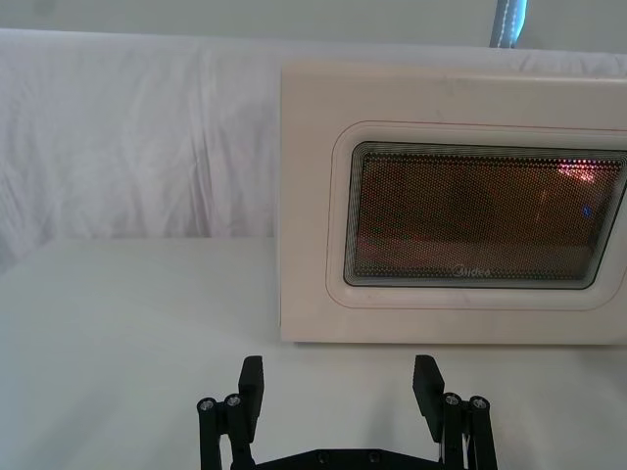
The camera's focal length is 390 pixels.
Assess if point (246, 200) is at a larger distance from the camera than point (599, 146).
yes
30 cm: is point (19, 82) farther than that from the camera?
yes
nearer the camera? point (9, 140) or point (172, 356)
Point (172, 356) is closest.
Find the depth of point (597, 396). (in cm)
Roughly 32.7 cm.
